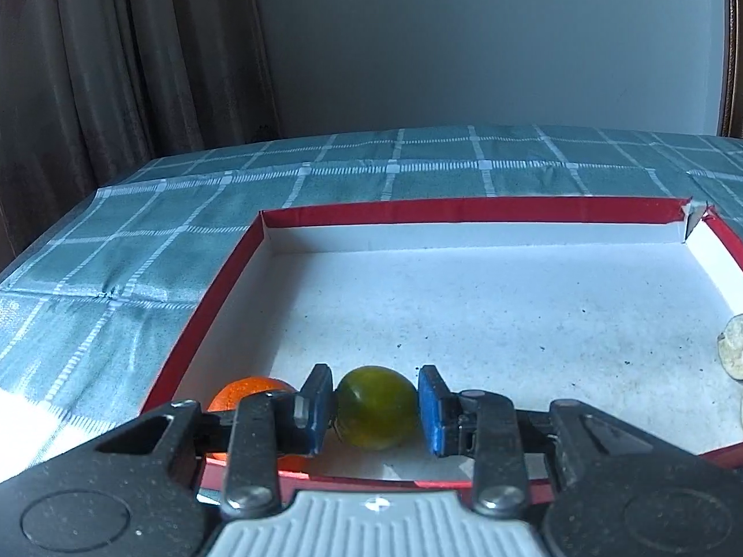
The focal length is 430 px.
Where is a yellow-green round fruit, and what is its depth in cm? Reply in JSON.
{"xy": [375, 412], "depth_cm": 14.2}
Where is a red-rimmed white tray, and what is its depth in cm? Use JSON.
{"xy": [503, 206], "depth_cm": 27.7}
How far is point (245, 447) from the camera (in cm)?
7.8
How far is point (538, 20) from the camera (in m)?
0.87
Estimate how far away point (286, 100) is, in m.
1.21
